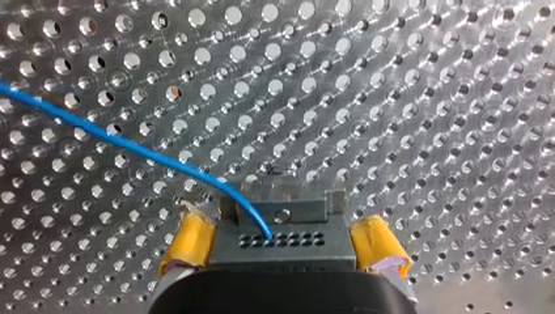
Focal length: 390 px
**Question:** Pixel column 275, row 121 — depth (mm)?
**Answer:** 240 mm

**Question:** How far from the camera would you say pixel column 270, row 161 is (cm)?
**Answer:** 25.1 cm

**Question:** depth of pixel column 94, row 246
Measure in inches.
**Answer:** 10.8 in

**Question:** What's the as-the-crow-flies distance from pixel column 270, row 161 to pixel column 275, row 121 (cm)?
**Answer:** 2.7 cm

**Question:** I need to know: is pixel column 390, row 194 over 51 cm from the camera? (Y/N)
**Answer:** N

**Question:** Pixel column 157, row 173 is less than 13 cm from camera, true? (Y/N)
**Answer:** N

